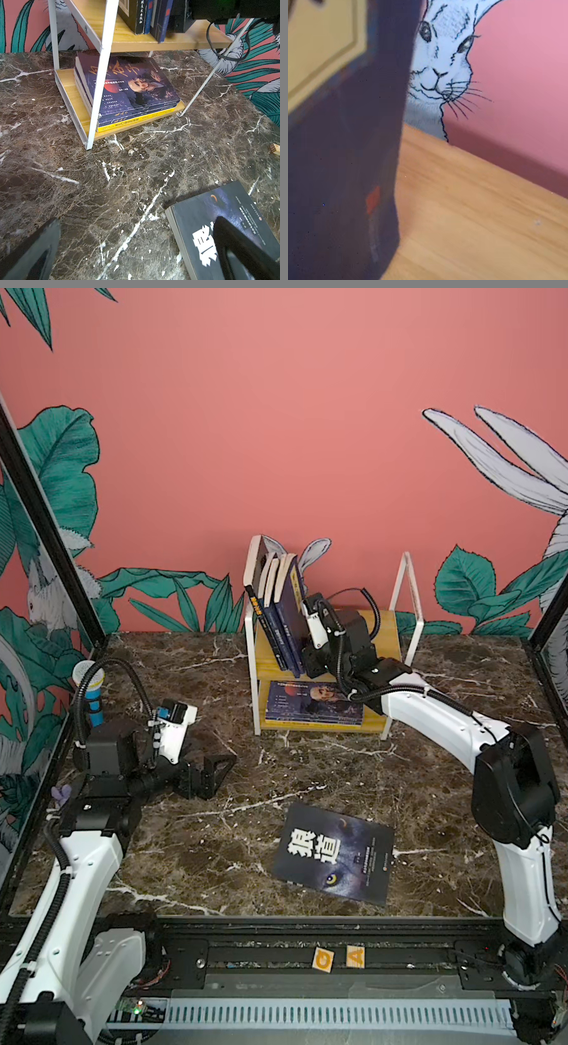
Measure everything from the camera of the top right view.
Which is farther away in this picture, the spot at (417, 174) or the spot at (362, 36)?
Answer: As for the spot at (417, 174) and the spot at (362, 36), the farther away is the spot at (417, 174).
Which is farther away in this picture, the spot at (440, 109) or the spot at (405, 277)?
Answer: In terms of distance to the camera, between the spot at (440, 109) and the spot at (405, 277) the larger belongs to the spot at (440, 109).
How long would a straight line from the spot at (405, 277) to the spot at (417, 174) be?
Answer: Measured point to point, the spot at (405, 277) and the spot at (417, 174) are 1.7 inches apart.
